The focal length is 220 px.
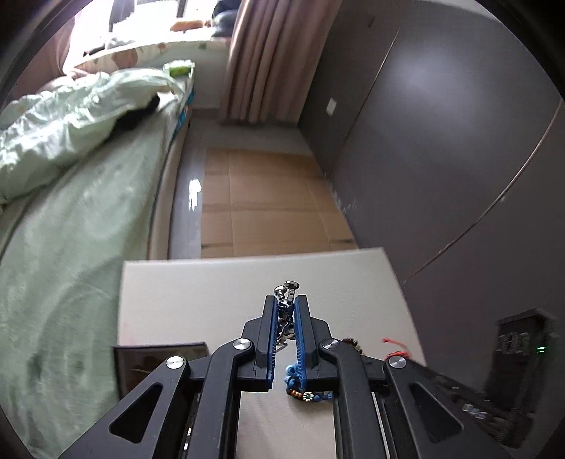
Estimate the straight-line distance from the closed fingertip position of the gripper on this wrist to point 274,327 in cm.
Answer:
2.9

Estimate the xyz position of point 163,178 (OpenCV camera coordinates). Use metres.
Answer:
(-0.375, -0.209, 0.578)

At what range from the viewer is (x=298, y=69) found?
1054mm

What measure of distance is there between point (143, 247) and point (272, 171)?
894mm

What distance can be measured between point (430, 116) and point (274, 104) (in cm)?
110.9

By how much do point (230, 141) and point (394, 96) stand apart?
3.184ft

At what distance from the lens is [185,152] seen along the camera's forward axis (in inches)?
42.04

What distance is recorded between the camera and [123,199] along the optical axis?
12.24 inches

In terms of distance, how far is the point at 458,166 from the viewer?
1.485 feet

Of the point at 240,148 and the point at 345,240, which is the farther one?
the point at 240,148

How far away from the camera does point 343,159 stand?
1.02m

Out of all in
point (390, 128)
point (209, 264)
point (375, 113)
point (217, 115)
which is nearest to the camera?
point (209, 264)

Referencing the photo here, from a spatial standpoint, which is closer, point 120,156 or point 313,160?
point 120,156

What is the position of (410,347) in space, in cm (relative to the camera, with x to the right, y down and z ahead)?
(20.0, 16.2, 27.6)

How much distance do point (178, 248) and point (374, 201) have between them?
31.57 inches

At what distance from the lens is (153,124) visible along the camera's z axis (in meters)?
0.46

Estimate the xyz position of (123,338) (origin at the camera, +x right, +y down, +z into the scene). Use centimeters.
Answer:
(-19.6, 11.3, 19.4)

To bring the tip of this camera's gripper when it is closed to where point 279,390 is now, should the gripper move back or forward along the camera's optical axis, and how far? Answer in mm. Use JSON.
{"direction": "forward", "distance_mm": 84}

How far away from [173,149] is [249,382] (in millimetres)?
837

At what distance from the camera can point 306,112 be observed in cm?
134.3

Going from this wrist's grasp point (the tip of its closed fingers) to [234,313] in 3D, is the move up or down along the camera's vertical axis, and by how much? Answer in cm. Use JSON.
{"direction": "down", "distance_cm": 5.0}

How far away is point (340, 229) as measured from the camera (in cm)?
99.9

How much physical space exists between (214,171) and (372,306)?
992 millimetres

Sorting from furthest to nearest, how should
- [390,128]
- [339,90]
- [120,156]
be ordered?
[339,90]
[390,128]
[120,156]

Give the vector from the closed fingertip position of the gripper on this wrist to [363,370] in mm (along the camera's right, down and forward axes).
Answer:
(29, 11, -64)

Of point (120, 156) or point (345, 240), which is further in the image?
point (345, 240)

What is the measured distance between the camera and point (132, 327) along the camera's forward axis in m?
0.21
